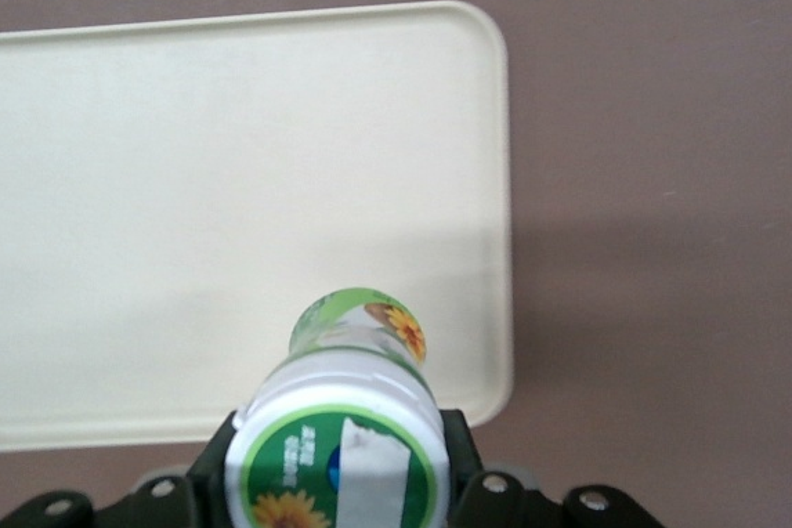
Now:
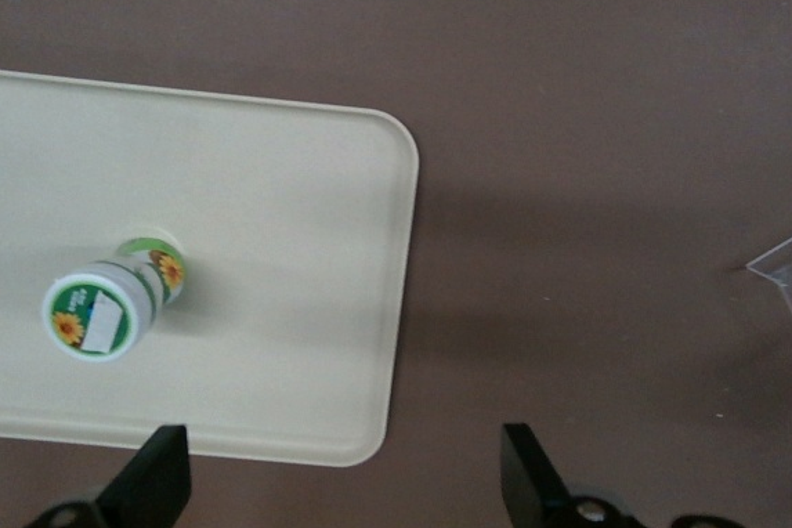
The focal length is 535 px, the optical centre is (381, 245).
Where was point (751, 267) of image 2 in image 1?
out of view
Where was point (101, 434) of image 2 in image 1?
[193, 431]
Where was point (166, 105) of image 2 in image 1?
[221, 42]
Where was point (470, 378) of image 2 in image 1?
[597, 302]
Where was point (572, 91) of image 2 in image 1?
out of view
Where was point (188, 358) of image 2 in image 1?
[278, 328]
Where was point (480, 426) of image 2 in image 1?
[617, 359]
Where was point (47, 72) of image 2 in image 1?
[93, 29]
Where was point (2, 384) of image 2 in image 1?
[81, 389]
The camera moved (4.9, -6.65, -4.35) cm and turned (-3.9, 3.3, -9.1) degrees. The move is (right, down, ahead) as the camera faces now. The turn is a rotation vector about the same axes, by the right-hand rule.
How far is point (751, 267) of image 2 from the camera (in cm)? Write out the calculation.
Same point in image 1: out of view, so can't triangulate
Estimated depth ≈ 38.2 cm
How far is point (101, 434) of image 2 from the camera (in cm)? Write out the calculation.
Same point in image 1: (193, 431)
Lens distortion: small
Corrected for the turn = (193, 431) rotated by (3.9, -3.3, 9.1) degrees = (137, 361)
Shift in y = 361 − 434 = -73 px
Pixels from centre = 361 − 245 = 116 px
Depth = (focal length × move down − pixels from centre × move ahead) / shift = (535 × (-6.65) − 116 × (-4.35)) / (-73) = (-3557.75 − (-504.6)) / (-73) = -3053.15 / (-73) = 41.8 cm
